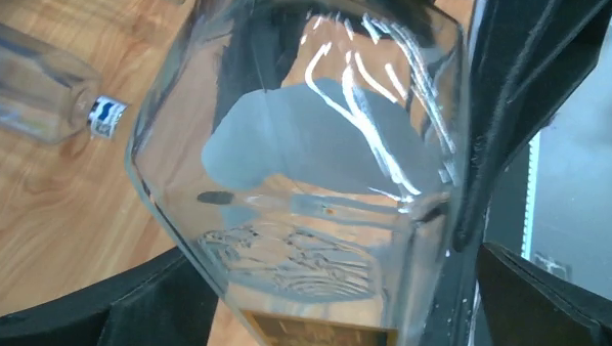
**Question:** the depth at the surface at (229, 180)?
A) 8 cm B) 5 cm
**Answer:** A

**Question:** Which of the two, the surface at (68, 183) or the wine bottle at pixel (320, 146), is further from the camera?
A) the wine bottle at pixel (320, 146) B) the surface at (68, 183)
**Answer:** B

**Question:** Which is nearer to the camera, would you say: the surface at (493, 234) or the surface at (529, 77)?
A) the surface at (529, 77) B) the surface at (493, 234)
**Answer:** A

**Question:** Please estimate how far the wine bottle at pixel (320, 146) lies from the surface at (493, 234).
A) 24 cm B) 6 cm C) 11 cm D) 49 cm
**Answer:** D

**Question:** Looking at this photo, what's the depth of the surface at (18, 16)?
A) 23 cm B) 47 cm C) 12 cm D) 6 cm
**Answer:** B

